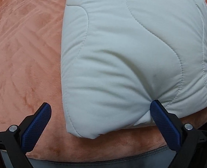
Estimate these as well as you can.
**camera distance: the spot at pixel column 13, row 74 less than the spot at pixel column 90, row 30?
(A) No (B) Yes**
(A) No

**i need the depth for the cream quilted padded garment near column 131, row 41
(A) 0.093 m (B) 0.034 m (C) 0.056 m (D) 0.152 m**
(A) 0.093 m

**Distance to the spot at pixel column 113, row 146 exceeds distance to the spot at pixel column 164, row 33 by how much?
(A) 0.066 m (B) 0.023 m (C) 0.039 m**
(A) 0.066 m

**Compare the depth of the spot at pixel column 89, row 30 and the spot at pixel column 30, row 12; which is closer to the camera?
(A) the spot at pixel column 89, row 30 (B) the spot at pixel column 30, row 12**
(A) the spot at pixel column 89, row 30

